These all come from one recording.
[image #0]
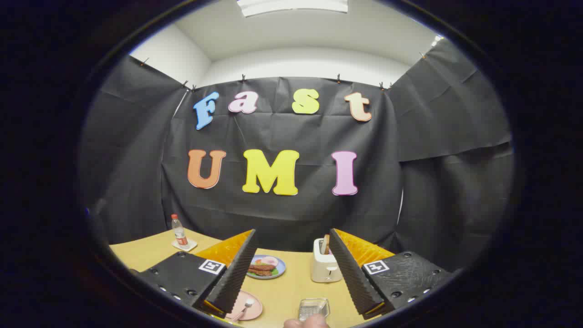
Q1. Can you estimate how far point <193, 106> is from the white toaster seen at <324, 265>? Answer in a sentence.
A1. From the white toaster seen at <324, 265> to point <193, 106> it is 1589 mm.

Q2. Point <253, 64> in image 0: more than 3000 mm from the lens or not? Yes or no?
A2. No.

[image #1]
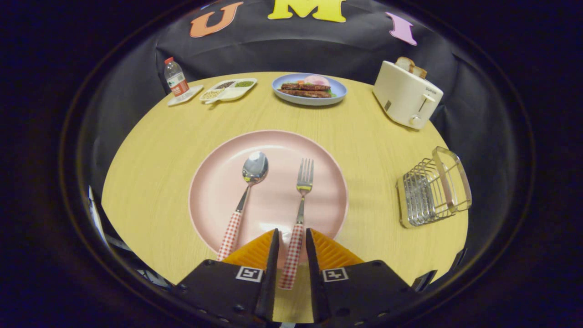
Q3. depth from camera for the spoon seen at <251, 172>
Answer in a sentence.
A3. Looking through the camera, the spoon seen at <251, 172> is about 187 mm away.

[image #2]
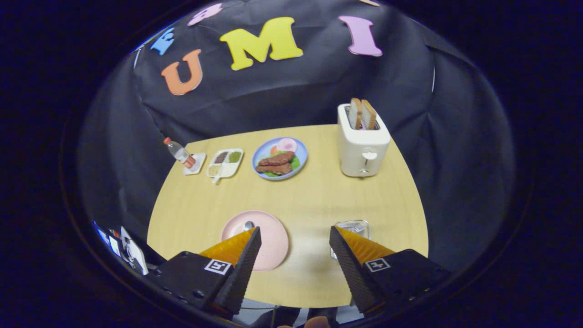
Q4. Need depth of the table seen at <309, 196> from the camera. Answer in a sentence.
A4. The camera sees the table seen at <309, 196> at a depth of 420 mm.

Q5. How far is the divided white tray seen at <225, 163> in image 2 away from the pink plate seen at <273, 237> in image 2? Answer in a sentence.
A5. The distance separating the divided white tray seen at <225, 163> in image 2 and the pink plate seen at <273, 237> in image 2 is roughly 383 mm.

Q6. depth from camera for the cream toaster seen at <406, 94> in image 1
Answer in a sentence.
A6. The depth of the cream toaster seen at <406, 94> in image 1 is 217 mm.

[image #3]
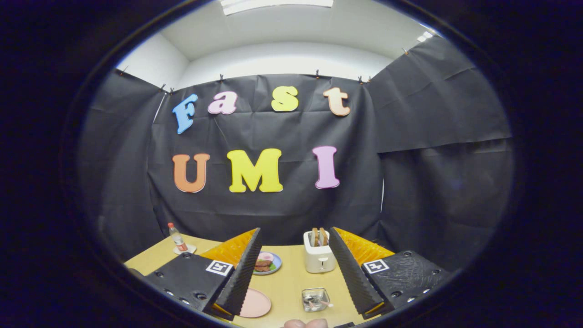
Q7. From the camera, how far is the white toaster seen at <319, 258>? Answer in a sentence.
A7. From the look of it, the white toaster seen at <319, 258> is 432 mm from the camera.

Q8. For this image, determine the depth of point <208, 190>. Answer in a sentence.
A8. In this image, the depth of point <208, 190> is roughly 858 mm.

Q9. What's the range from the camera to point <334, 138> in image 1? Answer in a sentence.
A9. In camera coordinates, point <334, 138> in image 1 has a depth of 250 mm.

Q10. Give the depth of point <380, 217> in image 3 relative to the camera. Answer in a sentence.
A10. Relative to the camera, point <380, 217> in image 3 sits at a depth of 872 mm.

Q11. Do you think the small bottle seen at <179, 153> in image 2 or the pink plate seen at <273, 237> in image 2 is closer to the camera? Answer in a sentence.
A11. In the depth comparison of the small bottle seen at <179, 153> in image 2 and the pink plate seen at <273, 237> in image 2, the closer one is the pink plate.

